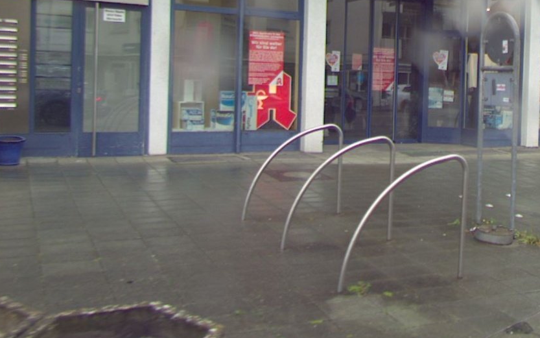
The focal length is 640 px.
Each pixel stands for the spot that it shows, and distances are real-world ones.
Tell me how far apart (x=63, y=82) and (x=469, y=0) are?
25.3 ft

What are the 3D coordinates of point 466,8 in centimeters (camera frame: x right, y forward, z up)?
(486, 1523, 382)

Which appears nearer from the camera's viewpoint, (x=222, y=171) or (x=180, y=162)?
(x=222, y=171)

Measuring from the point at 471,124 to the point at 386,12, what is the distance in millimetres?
5573

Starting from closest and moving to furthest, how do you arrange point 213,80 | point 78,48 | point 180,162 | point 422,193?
1. point 422,193
2. point 180,162
3. point 78,48
4. point 213,80

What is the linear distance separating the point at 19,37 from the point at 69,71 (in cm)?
75

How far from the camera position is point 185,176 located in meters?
8.29

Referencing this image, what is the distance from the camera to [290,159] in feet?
32.1

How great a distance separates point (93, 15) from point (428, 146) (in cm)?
629

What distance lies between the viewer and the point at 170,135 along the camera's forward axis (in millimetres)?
10112

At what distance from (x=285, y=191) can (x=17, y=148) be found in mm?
3740

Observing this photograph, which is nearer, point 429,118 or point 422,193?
point 422,193

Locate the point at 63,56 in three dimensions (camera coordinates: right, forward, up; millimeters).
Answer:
(-2855, 9487, 1550)

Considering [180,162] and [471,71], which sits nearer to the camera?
[180,162]

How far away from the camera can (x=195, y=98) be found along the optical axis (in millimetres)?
10305

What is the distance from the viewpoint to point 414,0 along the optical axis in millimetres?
12825

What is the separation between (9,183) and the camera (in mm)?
7374

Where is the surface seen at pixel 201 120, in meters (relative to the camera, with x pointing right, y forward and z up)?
(-1.27, 12.56, 0.90)

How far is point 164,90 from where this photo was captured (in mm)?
12198

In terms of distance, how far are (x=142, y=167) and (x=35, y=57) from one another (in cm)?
208

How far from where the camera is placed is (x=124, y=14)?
31.6ft

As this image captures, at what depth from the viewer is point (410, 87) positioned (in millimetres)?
16212

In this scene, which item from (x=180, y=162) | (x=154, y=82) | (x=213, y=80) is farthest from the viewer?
(x=213, y=80)
